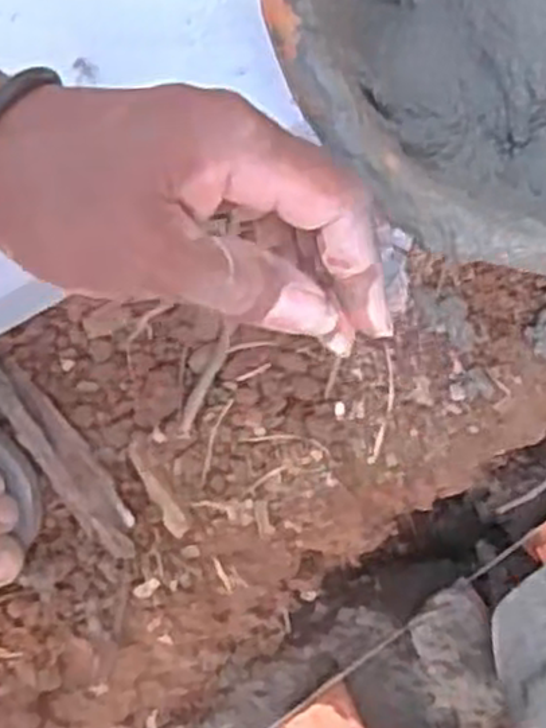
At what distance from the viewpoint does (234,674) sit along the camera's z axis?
2.020ft

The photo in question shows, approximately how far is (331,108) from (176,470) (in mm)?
244

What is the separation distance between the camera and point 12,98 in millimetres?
277

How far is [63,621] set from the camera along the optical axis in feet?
1.723

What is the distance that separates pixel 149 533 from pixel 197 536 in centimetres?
2.5

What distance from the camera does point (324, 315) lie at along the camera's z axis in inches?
11.58

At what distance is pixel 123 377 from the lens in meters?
0.542

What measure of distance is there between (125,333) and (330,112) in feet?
0.730

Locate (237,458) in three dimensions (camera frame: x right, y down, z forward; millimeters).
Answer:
(-18, 49, 533)

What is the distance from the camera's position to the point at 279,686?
0.605 m

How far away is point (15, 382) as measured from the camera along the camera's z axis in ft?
1.775

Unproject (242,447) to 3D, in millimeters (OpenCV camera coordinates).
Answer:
(-15, 44, 533)

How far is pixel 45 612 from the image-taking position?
0.523 m

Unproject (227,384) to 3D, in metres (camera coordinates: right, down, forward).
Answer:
(-0.024, 0.010, 0.535)

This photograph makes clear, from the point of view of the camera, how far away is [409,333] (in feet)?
1.713

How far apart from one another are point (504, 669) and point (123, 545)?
20.9cm
